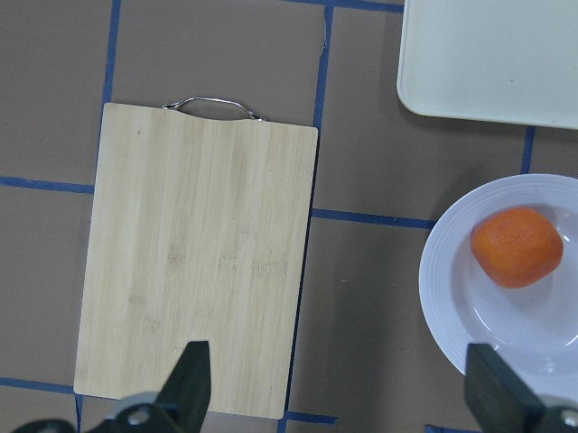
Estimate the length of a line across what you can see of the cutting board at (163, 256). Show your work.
True size ≈ 24.1 cm
Opposite edges: (89, 248), (299, 273)
Size in the image = √((299 − 89)² + (273 − 248)²) = 211 px
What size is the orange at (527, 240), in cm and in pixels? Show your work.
True size ≈ 8.1 cm
Opposite edges: (483, 268), (552, 225)
Size in the image = √((552 − 483)² + (268 − 225)²) = 81 px
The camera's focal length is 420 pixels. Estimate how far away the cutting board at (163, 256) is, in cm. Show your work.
Distance from the camera = focal length × true size ÷ size in the image = 420 × 24.1 ÷ 211 = 48.0 cm
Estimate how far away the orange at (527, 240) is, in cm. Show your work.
Distance from the camera = focal length × true size ÷ size in the image = 420 × 8.1 ÷ 81 = 42.0 cm
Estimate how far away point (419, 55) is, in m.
0.47
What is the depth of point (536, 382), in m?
0.46
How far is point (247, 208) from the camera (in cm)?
46.9
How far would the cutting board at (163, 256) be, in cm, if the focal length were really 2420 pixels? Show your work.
Distance from the camera = focal length × true size ÷ size in the image = 2420 × 24.1 ÷ 211 = 276.4 cm
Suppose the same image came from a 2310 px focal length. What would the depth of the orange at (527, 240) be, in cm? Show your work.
Distance from the camera = focal length × true size ÷ size in the image = 2310 × 8.1 ÷ 81 = 231.0 cm
